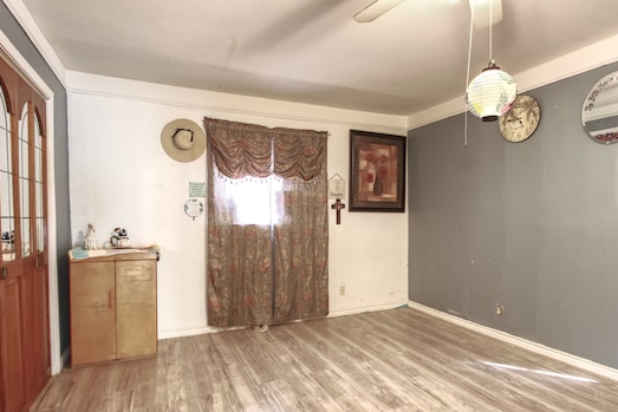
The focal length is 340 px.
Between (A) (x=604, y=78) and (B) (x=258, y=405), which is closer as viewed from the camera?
(B) (x=258, y=405)

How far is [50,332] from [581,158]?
4.20 metres

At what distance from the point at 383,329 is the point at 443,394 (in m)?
1.30

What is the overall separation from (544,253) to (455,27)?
1.96 metres

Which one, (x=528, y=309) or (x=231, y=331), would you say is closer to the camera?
(x=528, y=309)

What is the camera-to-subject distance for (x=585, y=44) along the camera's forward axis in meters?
2.52

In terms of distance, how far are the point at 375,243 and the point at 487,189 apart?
1.46m

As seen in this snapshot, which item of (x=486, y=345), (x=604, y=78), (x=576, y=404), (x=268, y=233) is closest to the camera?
(x=576, y=404)

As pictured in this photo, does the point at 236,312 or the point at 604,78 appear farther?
the point at 236,312

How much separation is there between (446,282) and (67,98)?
13.6 feet

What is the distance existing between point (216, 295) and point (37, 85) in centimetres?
219

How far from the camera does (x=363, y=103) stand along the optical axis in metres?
3.87

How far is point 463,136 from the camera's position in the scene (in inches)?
141

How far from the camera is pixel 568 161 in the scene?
8.73ft

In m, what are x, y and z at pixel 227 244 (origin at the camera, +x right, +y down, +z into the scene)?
(-0.83, 0.41, 3.46)

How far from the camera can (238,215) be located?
352 centimetres

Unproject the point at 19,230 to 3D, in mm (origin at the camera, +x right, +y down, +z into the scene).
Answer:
(-1670, 148, 1982)

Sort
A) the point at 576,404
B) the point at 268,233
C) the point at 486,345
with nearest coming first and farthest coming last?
the point at 576,404, the point at 486,345, the point at 268,233

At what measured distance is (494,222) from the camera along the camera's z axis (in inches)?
128

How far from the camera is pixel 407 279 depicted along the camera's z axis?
4.39 meters

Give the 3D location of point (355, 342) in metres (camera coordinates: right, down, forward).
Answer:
(0.44, 1.29, 3.12)

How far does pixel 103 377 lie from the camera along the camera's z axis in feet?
8.06

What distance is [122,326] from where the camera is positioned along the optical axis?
2725 millimetres
